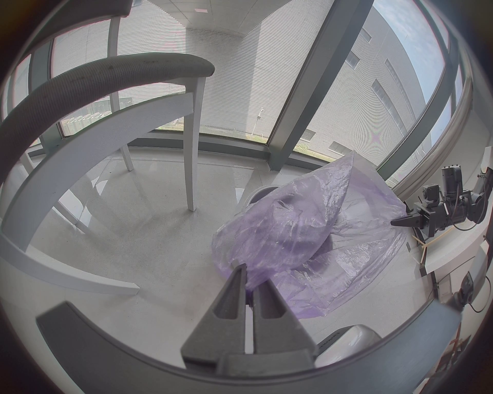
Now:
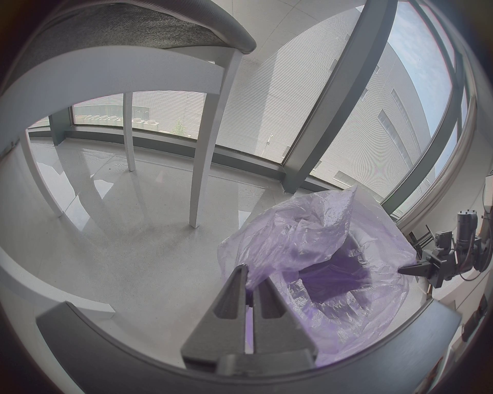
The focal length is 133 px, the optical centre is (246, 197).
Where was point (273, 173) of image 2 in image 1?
[258, 153]
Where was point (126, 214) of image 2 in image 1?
[134, 209]
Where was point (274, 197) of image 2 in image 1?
[261, 176]
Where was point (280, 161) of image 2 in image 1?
[264, 142]
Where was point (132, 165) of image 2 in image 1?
[130, 165]
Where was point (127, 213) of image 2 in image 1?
[135, 208]
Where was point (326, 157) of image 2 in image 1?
[310, 133]
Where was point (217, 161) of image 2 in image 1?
[205, 149]
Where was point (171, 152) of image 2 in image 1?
[162, 146]
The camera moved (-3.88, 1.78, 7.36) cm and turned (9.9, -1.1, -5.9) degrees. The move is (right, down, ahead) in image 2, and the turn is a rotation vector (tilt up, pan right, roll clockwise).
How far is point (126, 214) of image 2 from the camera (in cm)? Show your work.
In image 1: (134, 209)
Lens distortion: too large to triangulate
Depth ~ 31.7 cm
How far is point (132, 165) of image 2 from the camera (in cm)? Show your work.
In image 1: (130, 165)
Lens distortion: too large to triangulate
Depth ~ 41.7 cm
